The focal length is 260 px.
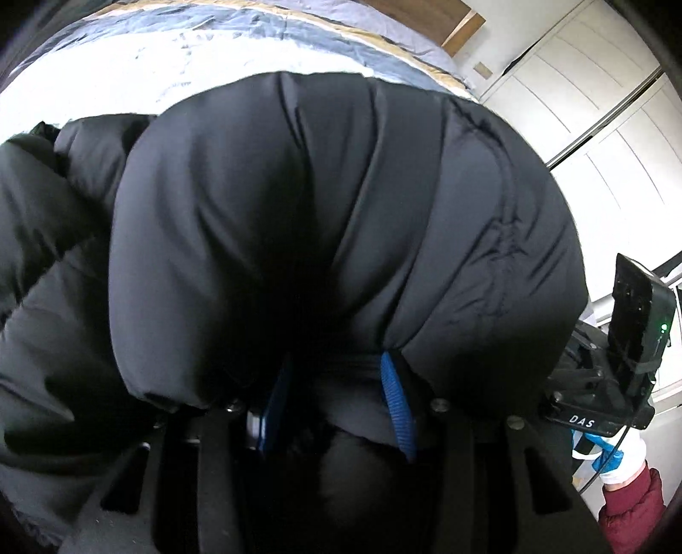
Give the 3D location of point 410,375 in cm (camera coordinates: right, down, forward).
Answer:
(2.7, 3.2, 8.9)

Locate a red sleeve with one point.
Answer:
[630,502]

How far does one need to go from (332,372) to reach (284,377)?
0.029 m

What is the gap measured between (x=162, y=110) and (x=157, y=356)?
9.34 inches

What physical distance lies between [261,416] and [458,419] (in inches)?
2.27

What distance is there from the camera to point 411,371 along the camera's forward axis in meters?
0.092

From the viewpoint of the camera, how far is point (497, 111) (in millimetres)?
1321

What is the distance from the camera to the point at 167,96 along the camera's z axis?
0.554 ft

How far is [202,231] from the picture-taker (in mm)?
64

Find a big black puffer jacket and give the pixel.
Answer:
(341,221)

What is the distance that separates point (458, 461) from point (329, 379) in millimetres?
75

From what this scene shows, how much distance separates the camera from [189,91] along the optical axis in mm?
183

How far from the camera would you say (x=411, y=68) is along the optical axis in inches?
23.46

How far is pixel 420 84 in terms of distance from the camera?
1.718ft

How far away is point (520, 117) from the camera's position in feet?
3.812

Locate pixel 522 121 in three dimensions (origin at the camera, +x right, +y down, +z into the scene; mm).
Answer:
(1266, -1126, 1152)
